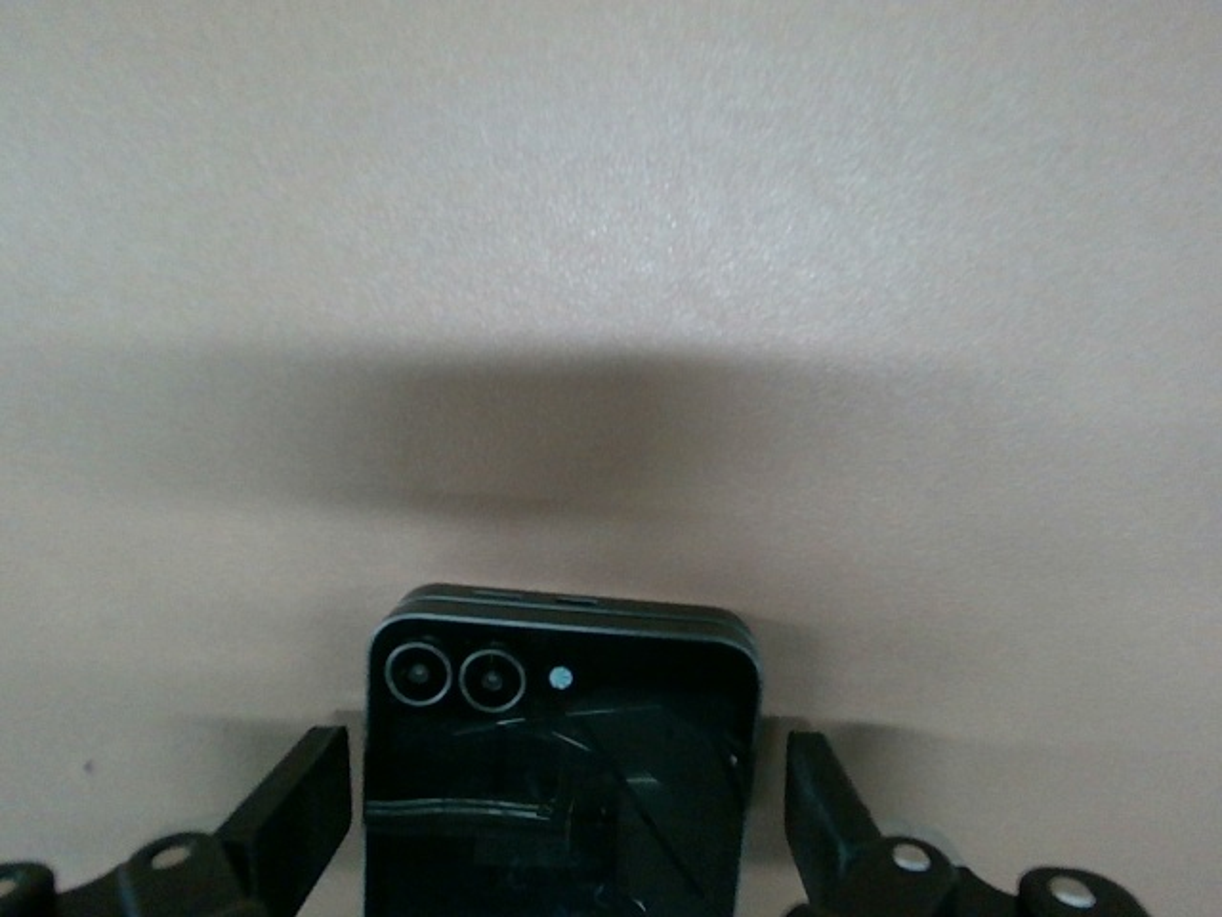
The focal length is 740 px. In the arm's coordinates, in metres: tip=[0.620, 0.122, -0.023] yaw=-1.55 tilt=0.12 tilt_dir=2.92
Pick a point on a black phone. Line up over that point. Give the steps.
Black phone: pixel (562, 740)
Spot straight below the gripper: (570, 746)
Offset right in the image ≈ 0.002 m
Offset up in the image ≈ 0.020 m
Image right, in the arm's axes = (cos(yaw), sin(yaw)) = (cos(-1.55), sin(-1.55)) = (0.021, -1.000)
Image up, in the arm's axes = (-sin(yaw), cos(yaw)) = (1.000, 0.021)
Move = offset right × image right + offset up × image up = 0.002 × (0.021, -1.000) + 0.020 × (1.000, 0.021) = (0.020, -0.002) m
Goal = tip + move = (0.620, 0.122) + (0.020, -0.002) = (0.640, 0.120) m
Distance to move = √(0.020² + (-0.002)²) = 0.02010 m
Lined up to begin with (within 0.02 m)? 0.02010 ≥ 0.02, so no
